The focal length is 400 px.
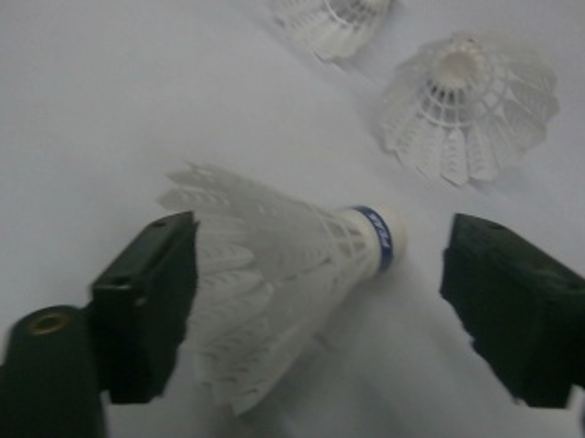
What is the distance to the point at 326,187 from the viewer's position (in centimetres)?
16.8

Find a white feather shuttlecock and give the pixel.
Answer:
(276, 265)

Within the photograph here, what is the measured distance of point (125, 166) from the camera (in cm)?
15.1

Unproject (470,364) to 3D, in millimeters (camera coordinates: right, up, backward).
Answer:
(64, -52, -144)

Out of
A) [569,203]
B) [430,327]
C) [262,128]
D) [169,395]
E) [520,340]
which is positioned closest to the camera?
[520,340]

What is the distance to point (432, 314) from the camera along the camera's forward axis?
150mm

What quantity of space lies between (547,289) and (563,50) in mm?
269

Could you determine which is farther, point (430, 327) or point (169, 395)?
point (430, 327)

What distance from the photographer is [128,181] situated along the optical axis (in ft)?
0.485

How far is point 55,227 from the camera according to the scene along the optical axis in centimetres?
13.3

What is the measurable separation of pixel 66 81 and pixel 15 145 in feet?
0.122

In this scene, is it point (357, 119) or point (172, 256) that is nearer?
point (172, 256)

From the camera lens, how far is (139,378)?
66mm

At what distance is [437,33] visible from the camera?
0.793 feet

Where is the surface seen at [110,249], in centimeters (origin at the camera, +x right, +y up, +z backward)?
(-6.2, -1.0, -13.4)

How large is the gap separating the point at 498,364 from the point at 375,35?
201 mm

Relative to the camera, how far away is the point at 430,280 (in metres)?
0.157

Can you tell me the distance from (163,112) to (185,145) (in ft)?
0.064
